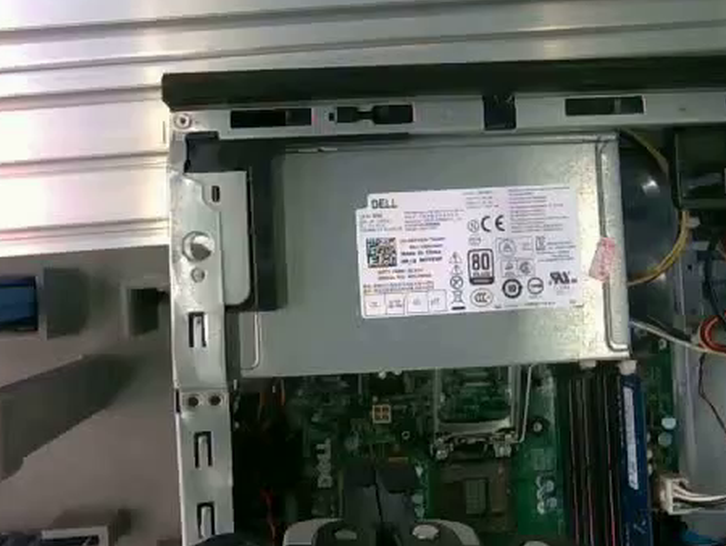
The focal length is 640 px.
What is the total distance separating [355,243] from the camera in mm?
220

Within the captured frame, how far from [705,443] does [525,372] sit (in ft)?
0.398

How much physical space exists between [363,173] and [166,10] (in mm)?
228

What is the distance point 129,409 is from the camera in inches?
14.36

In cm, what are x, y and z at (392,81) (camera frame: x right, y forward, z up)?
(1.0, 20.8, 6.3)

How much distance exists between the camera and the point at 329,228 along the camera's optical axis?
21.9 cm

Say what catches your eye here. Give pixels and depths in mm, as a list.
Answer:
- power supply (313, 278): 219 mm
- gray holder (16, 457): 236 mm
- case wall (197, 373): 204 mm
- motherboard (468, 440): 360 mm

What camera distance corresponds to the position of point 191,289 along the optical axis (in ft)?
0.667

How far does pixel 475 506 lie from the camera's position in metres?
0.365

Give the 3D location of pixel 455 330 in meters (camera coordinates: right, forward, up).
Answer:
(0.032, 0.222, -0.019)

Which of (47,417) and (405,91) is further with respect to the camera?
(47,417)

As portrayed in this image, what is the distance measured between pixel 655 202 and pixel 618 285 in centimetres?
18.0

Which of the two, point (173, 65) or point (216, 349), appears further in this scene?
point (173, 65)

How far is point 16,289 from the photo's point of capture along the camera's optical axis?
0.307m

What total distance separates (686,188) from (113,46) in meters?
0.316

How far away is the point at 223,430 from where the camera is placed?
20.5 centimetres

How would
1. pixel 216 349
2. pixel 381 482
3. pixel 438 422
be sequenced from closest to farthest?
pixel 381 482 < pixel 216 349 < pixel 438 422

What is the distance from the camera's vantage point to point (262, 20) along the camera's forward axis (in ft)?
1.231
